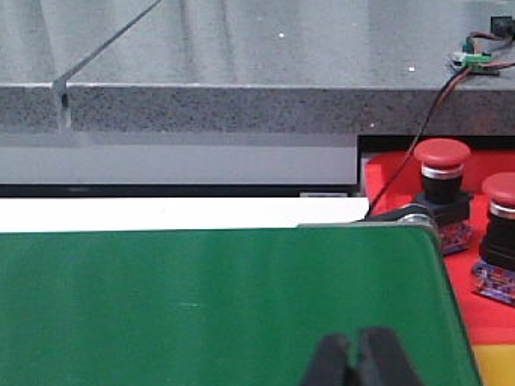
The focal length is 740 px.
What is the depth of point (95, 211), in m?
0.581
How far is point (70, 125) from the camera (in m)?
0.573
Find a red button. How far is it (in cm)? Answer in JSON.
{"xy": [435, 151], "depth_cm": 49.0}
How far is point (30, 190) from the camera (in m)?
0.604
